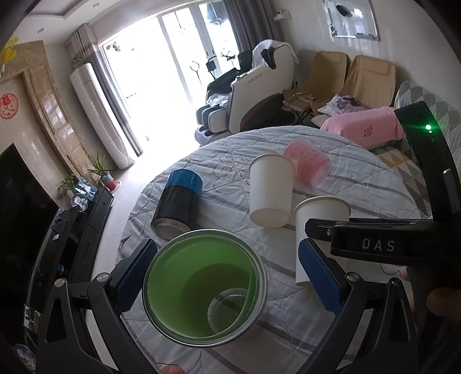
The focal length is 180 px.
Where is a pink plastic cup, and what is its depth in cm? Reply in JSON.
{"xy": [313, 165], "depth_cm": 23.9}
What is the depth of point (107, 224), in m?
1.484
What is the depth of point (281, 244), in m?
0.212
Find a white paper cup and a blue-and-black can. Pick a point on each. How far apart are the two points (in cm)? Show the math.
White paper cup: pixel (271, 170), depth ≈ 23.3 cm
Blue-and-black can: pixel (175, 216), depth ≈ 22.8 cm
Difference in the image plane ≈ 14.2 cm
Depth difference = 23.3 − 22.8 = 0.5 cm
Distance = √(difference in the image plane² + depth difference²) = √(14.2² + 0.5²) = 14.2 cm
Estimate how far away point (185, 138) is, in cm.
238.1
